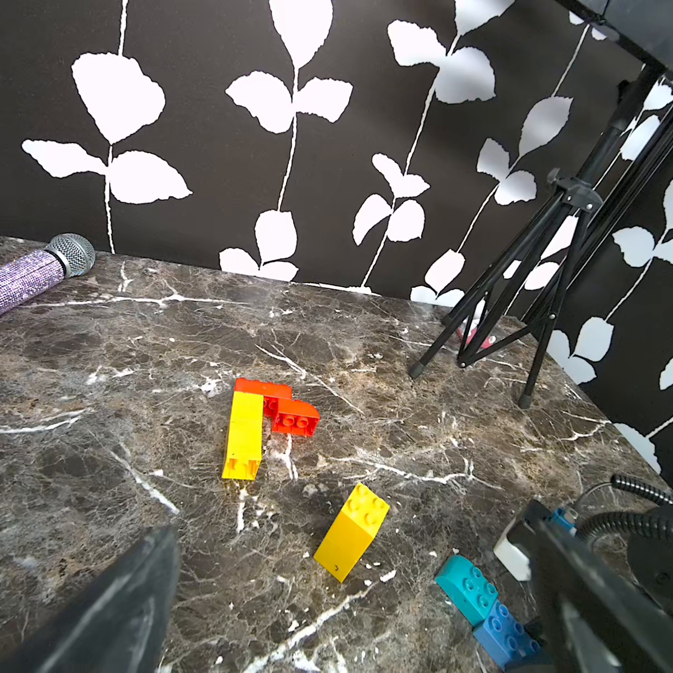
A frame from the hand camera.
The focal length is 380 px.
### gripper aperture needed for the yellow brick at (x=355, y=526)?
3.1 centimeters.

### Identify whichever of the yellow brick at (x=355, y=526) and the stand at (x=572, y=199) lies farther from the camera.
The stand.

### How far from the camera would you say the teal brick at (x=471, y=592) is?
34.3 centimeters.

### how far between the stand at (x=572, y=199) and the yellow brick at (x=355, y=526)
45.2 centimeters.

